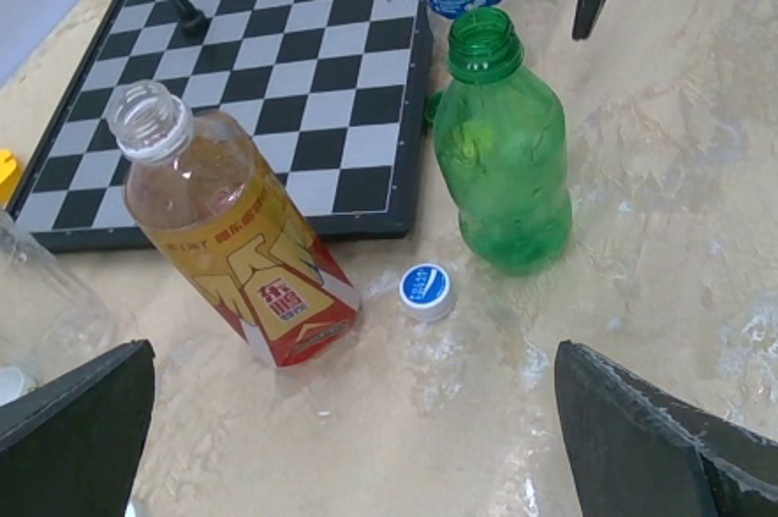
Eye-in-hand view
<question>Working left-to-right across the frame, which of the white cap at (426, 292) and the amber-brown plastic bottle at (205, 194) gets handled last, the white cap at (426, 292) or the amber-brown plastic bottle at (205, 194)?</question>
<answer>the white cap</answer>
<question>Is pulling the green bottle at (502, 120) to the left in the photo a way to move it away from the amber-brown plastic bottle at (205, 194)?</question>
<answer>no</answer>
